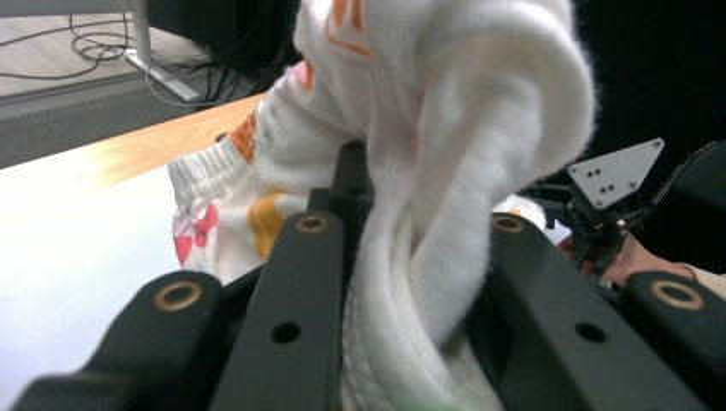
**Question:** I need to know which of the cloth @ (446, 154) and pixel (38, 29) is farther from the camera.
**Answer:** pixel (38, 29)

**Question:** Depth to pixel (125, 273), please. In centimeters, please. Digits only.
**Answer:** 31

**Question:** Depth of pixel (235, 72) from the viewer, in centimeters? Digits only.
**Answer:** 188

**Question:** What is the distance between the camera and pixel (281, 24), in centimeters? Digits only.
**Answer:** 160

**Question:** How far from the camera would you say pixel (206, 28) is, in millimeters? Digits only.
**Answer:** 1753

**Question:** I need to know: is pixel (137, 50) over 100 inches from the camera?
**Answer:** No.

